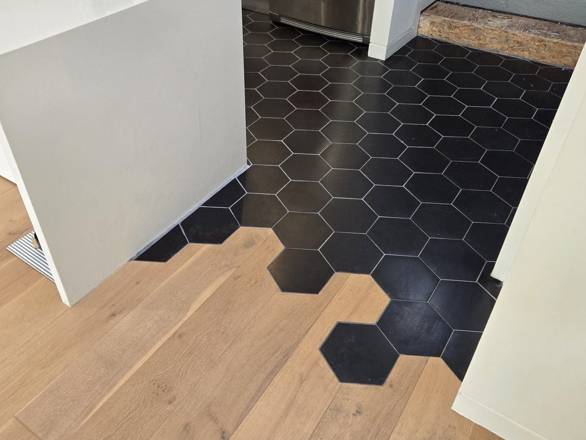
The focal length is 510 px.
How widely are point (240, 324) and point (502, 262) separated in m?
0.97

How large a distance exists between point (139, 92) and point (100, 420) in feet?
3.33

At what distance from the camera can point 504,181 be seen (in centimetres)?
240

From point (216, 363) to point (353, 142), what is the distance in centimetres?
141

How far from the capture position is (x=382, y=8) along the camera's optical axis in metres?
3.15

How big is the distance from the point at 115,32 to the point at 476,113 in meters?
2.07

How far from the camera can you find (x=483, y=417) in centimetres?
149

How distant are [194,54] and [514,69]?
7.63 feet

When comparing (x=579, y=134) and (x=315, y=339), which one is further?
(x=315, y=339)

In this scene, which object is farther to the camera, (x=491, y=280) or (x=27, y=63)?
(x=491, y=280)

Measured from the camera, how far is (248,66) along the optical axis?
325 centimetres

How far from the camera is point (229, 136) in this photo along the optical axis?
7.29 feet

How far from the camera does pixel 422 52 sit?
3459 millimetres

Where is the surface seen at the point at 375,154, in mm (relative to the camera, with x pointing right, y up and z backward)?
(409, 325, -2548)

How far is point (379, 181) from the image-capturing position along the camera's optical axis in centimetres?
239

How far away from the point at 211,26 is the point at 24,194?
0.89 m

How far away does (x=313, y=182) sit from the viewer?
2367mm

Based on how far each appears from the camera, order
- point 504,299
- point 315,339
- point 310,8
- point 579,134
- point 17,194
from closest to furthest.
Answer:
1. point 579,134
2. point 504,299
3. point 315,339
4. point 17,194
5. point 310,8

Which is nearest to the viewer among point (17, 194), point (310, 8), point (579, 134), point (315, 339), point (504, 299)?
point (579, 134)

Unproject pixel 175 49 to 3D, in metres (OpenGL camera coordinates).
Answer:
(-0.41, 0.59, -1.75)

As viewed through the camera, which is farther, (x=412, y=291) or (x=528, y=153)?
(x=528, y=153)

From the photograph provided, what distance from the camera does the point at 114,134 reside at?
1662 mm

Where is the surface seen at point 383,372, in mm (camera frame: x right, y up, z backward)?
(282, -475, -1633)
